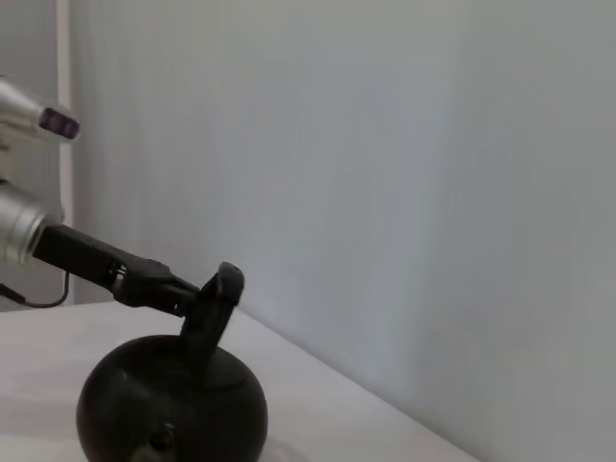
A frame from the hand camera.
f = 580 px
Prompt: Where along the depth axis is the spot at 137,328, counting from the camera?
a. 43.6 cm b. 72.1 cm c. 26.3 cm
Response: b

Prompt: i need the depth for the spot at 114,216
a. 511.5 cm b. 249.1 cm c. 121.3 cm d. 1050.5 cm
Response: c

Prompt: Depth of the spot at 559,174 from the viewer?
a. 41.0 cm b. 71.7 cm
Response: a

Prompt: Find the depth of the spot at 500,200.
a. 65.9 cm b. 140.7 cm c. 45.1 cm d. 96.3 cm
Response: c

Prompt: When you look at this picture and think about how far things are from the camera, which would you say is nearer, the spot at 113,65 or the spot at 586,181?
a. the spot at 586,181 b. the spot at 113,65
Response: a

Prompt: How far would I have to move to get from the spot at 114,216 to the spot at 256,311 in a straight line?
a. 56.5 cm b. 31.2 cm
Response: a

